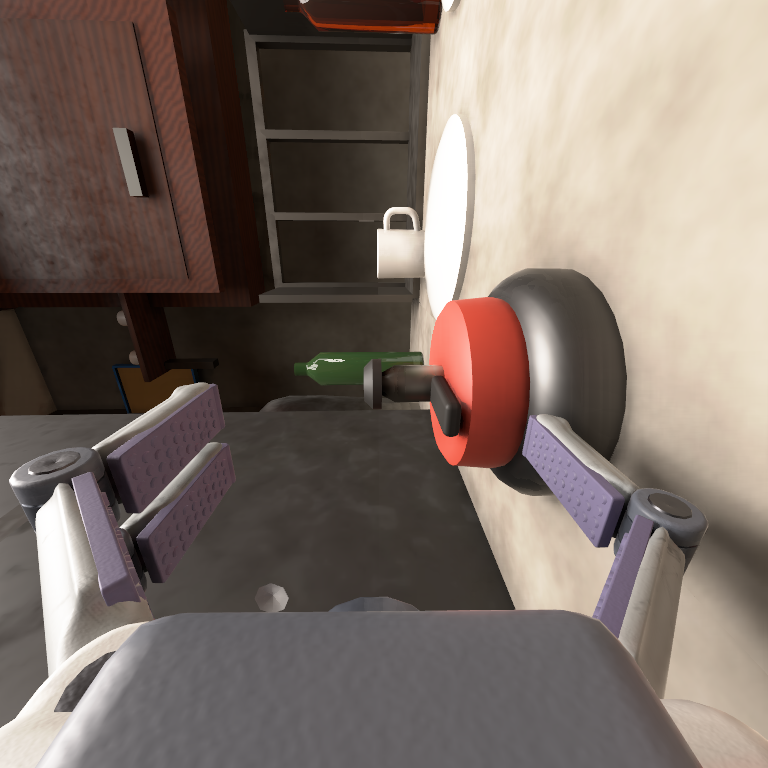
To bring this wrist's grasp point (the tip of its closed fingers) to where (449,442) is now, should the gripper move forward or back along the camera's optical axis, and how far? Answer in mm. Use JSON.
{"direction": "forward", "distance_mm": 43}

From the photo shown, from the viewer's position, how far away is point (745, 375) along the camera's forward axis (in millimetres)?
89

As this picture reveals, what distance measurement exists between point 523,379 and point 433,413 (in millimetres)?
82

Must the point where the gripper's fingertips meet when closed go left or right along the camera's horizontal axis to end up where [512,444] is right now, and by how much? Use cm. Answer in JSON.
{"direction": "right", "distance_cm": 6.4}

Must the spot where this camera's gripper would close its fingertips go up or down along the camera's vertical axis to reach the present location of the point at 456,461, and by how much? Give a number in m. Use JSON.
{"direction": "down", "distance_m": 0.021}

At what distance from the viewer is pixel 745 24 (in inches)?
3.47

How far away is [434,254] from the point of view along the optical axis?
1.403ft

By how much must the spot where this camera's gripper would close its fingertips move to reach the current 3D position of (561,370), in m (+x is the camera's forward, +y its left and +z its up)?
(0.003, -0.076, 0.026)

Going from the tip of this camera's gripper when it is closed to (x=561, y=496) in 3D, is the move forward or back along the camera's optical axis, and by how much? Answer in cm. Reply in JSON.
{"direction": "back", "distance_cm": 2.4}

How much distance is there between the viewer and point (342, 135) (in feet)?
2.330

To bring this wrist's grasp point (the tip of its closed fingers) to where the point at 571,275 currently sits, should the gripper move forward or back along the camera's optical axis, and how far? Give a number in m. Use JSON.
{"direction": "forward", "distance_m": 0.025}

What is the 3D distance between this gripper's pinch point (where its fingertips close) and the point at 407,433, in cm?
34.0

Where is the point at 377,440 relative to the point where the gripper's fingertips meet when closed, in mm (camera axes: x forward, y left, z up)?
(317, 6, -58)

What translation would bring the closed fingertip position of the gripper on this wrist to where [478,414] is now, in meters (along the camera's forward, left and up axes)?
(0.017, -0.046, 0.006)

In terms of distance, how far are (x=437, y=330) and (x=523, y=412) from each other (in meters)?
0.078

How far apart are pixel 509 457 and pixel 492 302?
0.262ft

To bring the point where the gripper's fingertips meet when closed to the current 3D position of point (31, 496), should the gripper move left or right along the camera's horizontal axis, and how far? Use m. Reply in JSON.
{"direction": "left", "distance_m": 0.071}

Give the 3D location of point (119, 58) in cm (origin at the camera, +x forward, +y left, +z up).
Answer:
(84.1, 69.0, 84.9)

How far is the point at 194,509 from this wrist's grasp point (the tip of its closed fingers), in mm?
68

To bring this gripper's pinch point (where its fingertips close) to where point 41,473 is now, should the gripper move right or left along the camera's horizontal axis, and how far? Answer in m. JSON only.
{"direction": "left", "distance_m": 0.071}
